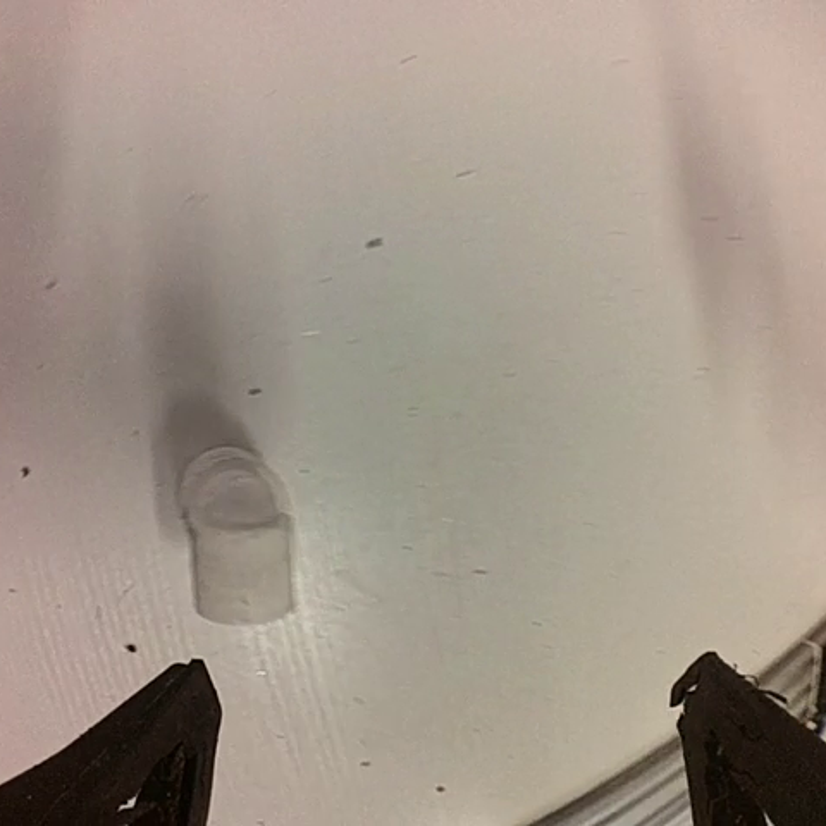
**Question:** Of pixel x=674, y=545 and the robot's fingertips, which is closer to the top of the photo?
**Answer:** Pixel x=674, y=545 is nearer the top of the photo than the robot's fingertips.

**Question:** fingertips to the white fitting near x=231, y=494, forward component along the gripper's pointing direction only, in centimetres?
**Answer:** Along the gripper's pointing direction, the white fitting near x=231, y=494 lies ahead of the fingertips by 9.7 cm.

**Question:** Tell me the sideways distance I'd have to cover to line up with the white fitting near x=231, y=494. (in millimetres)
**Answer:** For the fingers to line up with the white fitting near x=231, y=494, the hand should shift 78 mm left.

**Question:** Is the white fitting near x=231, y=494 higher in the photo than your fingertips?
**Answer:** Yes.

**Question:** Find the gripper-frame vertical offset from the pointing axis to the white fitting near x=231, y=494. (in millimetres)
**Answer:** The gripper's vertical error to the white fitting near x=231, y=494, expressed in its own frame, is 24 mm down.

